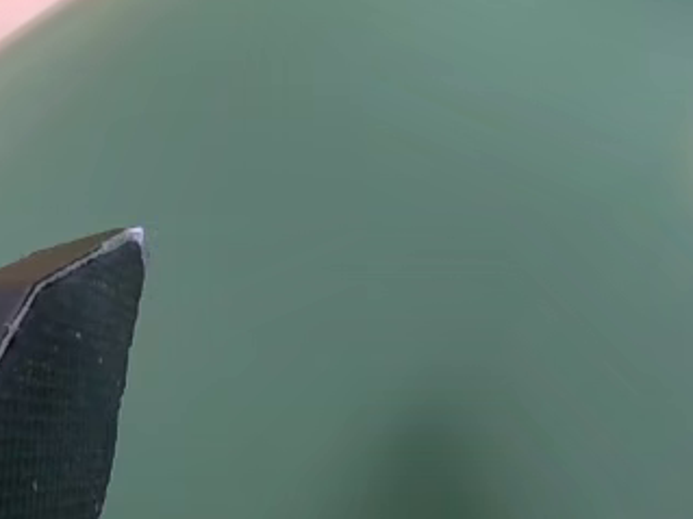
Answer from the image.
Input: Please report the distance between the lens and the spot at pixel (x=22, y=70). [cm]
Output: About 18.9 cm.
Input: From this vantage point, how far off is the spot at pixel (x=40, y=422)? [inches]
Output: Estimated at 2.9 in.
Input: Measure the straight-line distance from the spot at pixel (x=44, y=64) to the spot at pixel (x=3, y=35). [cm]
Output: About 1.8 cm, straight-line.
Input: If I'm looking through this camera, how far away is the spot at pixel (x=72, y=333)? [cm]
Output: The spot at pixel (x=72, y=333) sits about 8.1 cm away.
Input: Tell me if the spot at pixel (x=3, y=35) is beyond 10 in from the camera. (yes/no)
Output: No
